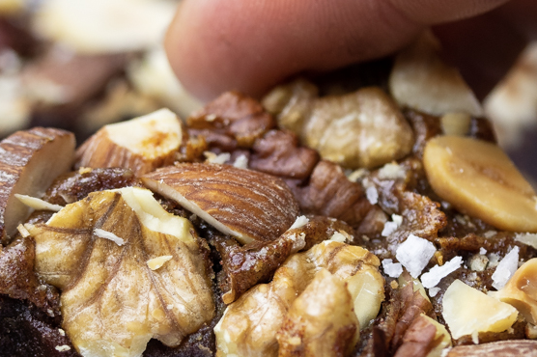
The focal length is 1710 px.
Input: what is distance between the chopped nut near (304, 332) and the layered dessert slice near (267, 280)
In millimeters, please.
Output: 9 mm
